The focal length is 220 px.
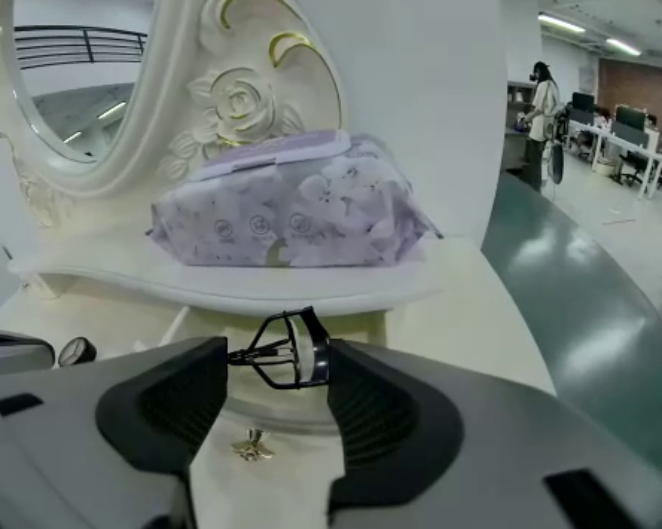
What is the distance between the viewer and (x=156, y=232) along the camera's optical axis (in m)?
0.125

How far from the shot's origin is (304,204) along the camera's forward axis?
105 millimetres

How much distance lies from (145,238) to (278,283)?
18.5cm

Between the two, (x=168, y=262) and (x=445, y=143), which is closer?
(x=168, y=262)

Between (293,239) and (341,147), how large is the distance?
2.15 inches

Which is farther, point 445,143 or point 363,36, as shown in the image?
point 445,143

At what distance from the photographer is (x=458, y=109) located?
19.4 cm

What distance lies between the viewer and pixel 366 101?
18.8cm

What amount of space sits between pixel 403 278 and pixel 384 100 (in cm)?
17.7

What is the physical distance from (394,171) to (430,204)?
0.192 meters

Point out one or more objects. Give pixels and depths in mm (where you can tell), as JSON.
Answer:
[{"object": "black eyelash curler", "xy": [289, 352]}, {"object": "purple wipes pack", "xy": [289, 222], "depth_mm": 113}]

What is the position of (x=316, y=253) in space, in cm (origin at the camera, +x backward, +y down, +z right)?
(-12.5, -0.6, -0.8)

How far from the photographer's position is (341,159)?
0.097 metres

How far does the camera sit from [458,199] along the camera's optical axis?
0.261 meters

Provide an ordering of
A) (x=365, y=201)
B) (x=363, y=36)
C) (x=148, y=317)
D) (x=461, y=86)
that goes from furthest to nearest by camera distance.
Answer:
1. (x=148, y=317)
2. (x=461, y=86)
3. (x=363, y=36)
4. (x=365, y=201)

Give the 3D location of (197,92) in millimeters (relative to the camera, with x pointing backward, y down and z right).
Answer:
(-144, -157, -117)

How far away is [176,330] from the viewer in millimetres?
127

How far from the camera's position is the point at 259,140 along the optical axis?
16.2 centimetres
